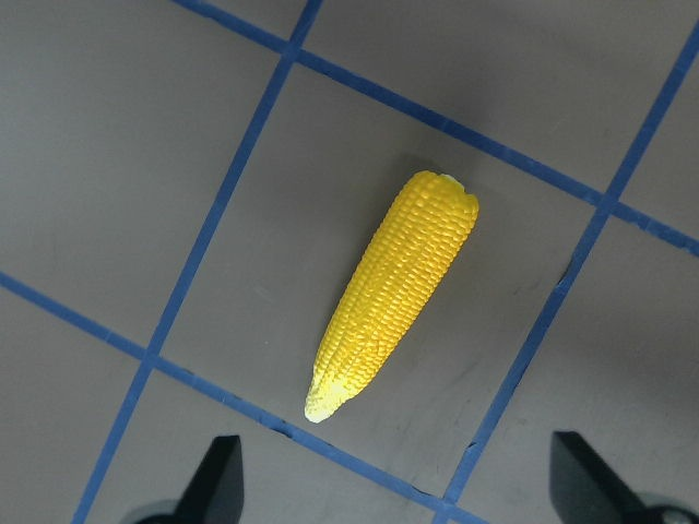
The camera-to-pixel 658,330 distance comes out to thirteen inches.
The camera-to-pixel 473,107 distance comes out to thirteen inches.
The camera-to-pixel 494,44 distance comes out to thirteen inches.
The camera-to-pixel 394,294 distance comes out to twelve inches.
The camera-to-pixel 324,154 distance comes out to fourteen inches.
